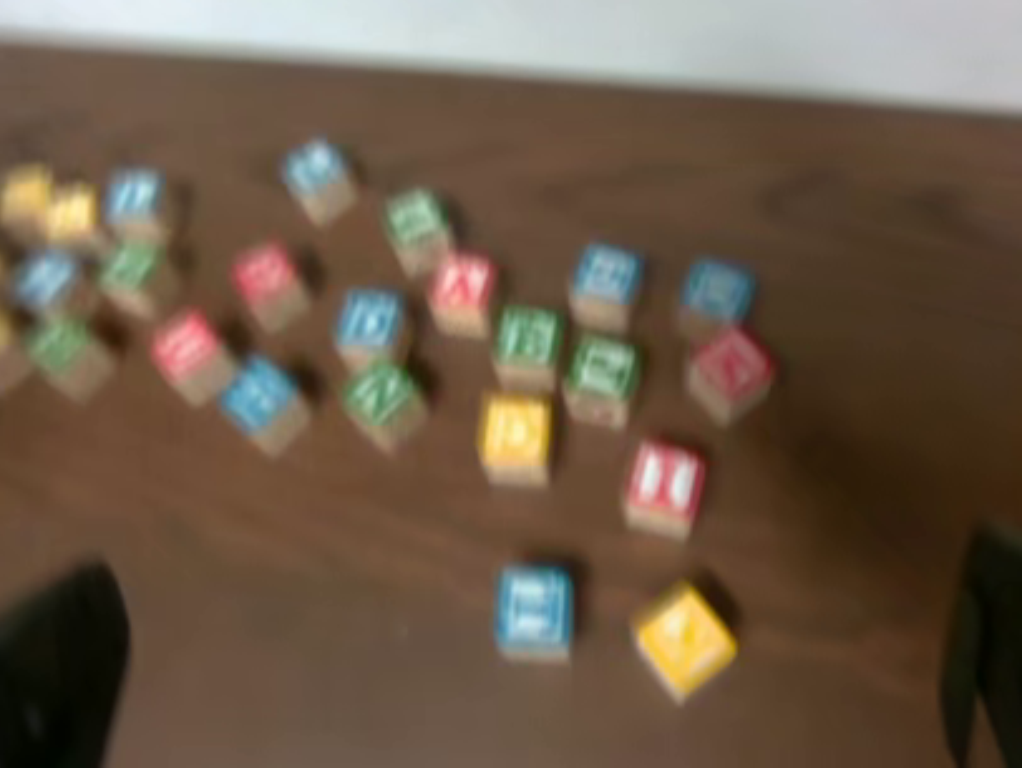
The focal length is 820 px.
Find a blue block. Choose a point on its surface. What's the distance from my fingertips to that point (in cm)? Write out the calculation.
Where the fingertips would meet: at (519, 611), depth ≈ 9.5 cm
Blue block: at (716, 293), depth ≈ 42.4 cm
Forward = object depth − fingertip depth = 42.4 − 9.5 = 32.9 cm
Right of the fingertips ≈ 10.1 cm
Down from the fingertips ≈ -4.4 cm
Straight-line distance = √(forward² + right² + down²) = √(32.9² + 10.1² + (-4.4)²) = 34.7 cm
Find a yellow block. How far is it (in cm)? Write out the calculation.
Position in the image: (683, 633)
Opposite edges: (651, 666), (714, 615)
Span in pixels = √((714 − 651)² + (666 − 615)²) = 81 px
Actual span ≈ 3.4 cm
Distance from the camera = focal length × actual span ÷ span in pixels = 820 × 3.4 ÷ 81 = 34.4 cm
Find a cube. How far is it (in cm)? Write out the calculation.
Position in the image: (537, 587)
Opposite edges: (497, 613), (572, 613)
Span in pixels = 572 − 497 = 75 px
Actual span ≈ 3.3 cm
Distance from the camera = focal length × actual span ÷ span in pixels = 820 × 3.3 ÷ 75 = 36.1 cm
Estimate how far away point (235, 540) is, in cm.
41.5
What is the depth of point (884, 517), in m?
0.39
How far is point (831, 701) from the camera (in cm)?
34.9
